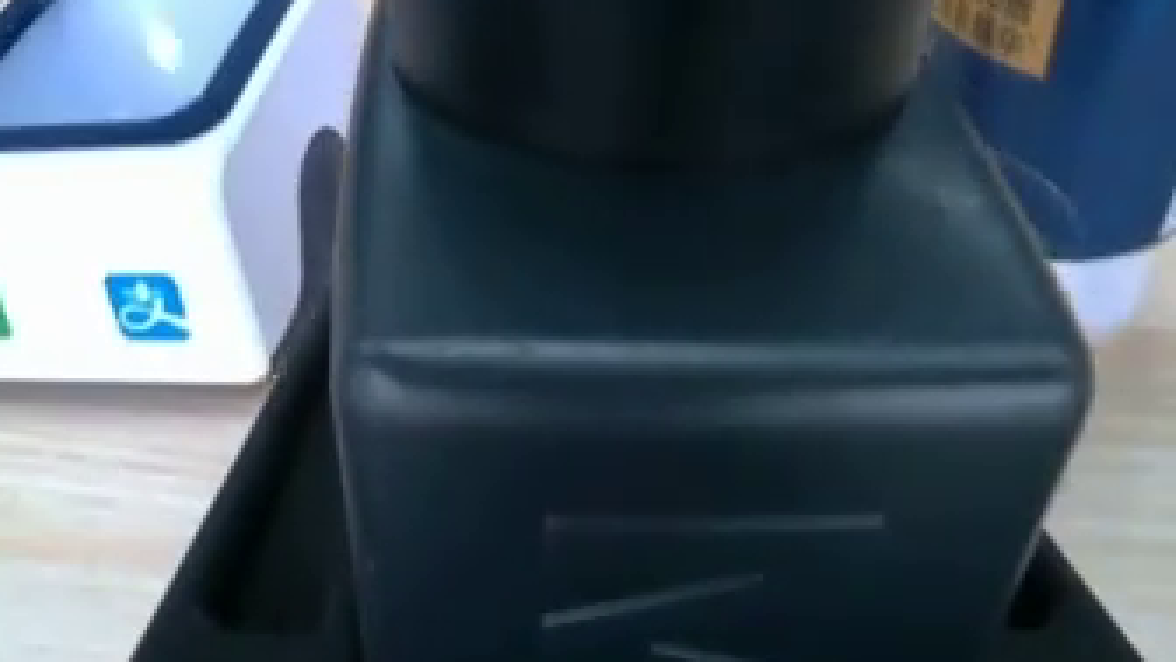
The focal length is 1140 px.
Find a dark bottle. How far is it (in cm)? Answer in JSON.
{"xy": [708, 352], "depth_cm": 5.6}
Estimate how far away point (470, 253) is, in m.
0.06
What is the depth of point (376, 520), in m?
0.06
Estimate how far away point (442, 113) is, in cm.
6.9
